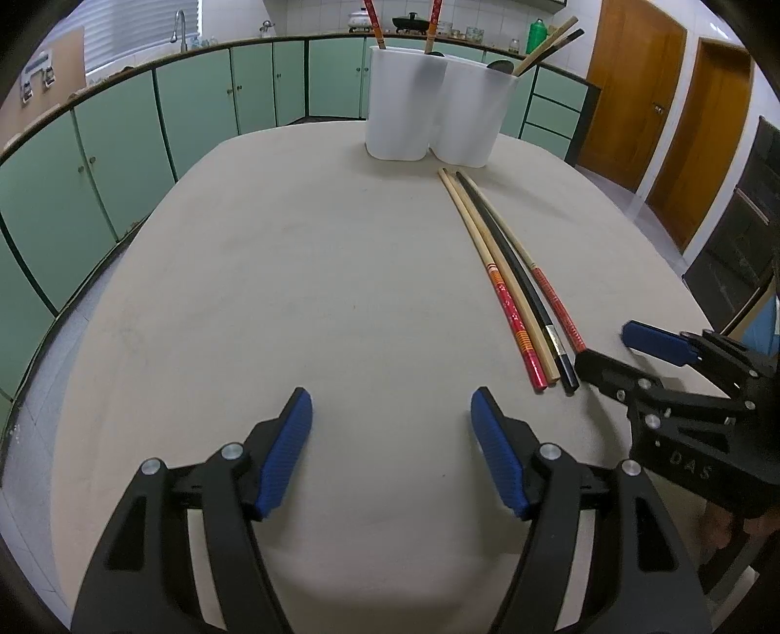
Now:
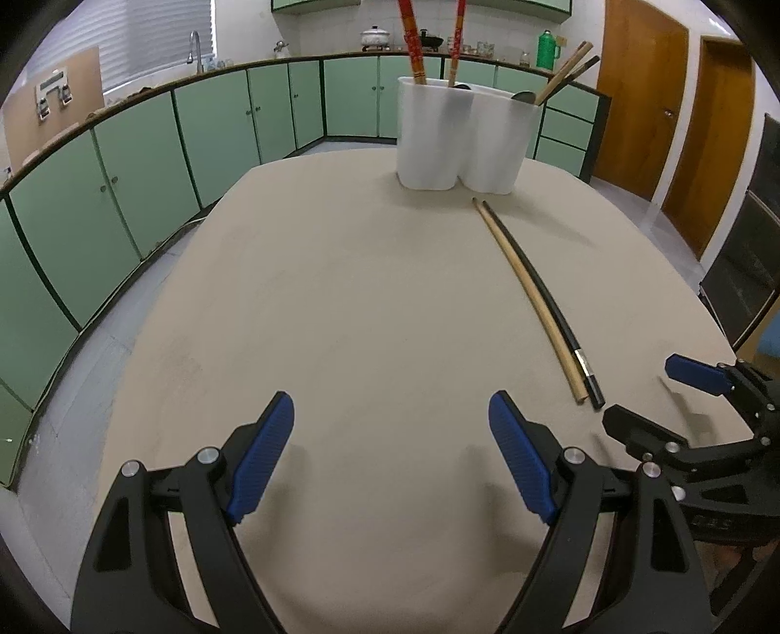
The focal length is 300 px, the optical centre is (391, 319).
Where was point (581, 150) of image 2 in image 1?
[566, 138]
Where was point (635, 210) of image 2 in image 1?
[619, 200]
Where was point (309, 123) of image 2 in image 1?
[291, 103]
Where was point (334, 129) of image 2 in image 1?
[316, 109]
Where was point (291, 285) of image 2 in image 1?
[242, 252]
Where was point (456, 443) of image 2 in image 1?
[405, 424]
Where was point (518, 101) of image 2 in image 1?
[494, 70]
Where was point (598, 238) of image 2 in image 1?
[577, 215]
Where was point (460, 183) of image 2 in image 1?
[432, 154]
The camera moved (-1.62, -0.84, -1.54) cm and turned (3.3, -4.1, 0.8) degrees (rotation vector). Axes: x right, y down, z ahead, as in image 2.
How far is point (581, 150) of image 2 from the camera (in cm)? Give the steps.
In image 1: (566, 138)
Lens distortion: too large to triangulate
Depth by eye ≈ 154.3 cm
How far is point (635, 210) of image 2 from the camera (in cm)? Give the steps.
In image 1: (619, 200)
Lens distortion: too large to triangulate
Depth by eye ≈ 162.6 cm
